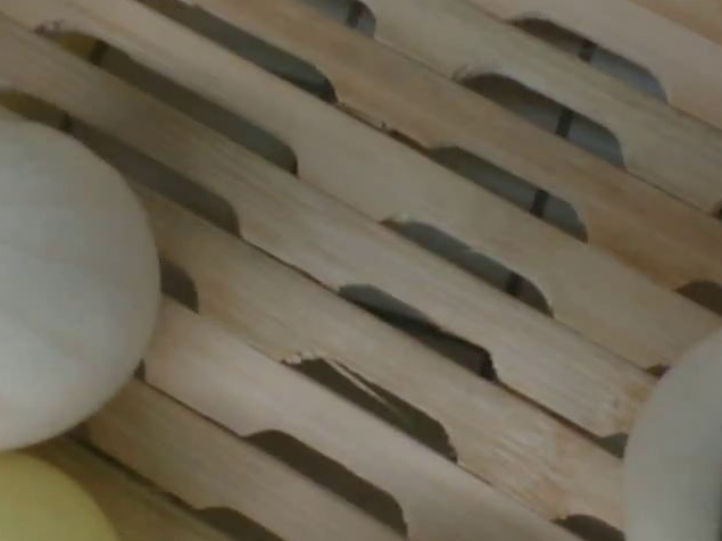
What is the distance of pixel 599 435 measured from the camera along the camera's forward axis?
16.5 cm

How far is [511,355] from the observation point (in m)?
0.17

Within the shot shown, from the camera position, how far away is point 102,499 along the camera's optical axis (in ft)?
0.58

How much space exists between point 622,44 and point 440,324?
5.8 cm

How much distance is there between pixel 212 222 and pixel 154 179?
13 millimetres

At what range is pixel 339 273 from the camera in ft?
0.59

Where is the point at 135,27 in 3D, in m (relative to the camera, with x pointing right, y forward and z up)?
(-0.040, 0.191, 0.044)

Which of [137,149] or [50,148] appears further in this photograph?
[137,149]

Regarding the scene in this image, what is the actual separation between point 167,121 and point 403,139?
1.66 inches

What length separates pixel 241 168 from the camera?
0.607 feet

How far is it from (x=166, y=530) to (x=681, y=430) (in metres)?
0.09

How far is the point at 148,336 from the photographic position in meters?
0.17

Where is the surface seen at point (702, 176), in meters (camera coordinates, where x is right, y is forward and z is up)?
(0.057, 0.169, 0.016)

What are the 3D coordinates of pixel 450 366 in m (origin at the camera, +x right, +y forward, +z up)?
(0.015, 0.170, -0.016)

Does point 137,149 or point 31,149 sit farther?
point 137,149

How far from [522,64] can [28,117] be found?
89 mm

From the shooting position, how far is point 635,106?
17.4 cm

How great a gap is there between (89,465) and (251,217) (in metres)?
0.05

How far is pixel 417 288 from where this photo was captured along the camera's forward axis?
0.575ft

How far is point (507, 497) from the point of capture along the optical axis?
6.52 inches
